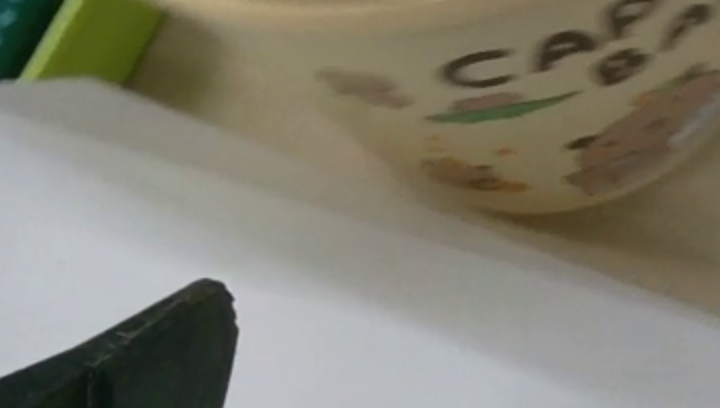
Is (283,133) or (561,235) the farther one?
(283,133)

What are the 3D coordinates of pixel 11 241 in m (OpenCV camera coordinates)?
(-0.095, 0.010, 0.259)

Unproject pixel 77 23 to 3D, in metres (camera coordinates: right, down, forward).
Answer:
(-0.131, -0.085, 0.435)

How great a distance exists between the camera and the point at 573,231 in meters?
0.393

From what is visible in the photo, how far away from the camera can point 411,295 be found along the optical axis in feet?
0.802

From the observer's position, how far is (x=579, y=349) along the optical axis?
0.232m

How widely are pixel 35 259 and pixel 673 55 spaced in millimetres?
189

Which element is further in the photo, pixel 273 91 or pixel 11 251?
pixel 273 91

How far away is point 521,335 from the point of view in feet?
0.770

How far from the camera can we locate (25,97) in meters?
0.310

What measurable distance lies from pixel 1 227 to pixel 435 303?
0.407 ft

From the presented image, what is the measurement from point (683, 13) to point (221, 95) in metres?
0.305

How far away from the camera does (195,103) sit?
48.9 centimetres

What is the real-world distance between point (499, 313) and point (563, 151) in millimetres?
73

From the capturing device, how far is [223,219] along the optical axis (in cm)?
26.1

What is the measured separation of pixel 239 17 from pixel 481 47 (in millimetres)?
56

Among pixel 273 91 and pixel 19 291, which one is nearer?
pixel 19 291

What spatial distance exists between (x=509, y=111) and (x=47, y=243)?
135mm

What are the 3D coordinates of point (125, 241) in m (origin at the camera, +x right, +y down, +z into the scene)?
(-0.064, 0.010, 0.256)

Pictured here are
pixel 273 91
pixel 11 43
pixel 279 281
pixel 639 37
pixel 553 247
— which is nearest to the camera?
pixel 639 37

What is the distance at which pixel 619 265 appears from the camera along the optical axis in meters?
0.381

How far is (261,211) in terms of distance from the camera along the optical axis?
0.264m

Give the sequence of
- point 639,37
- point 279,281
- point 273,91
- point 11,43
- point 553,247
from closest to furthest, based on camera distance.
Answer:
point 639,37
point 279,281
point 553,247
point 11,43
point 273,91
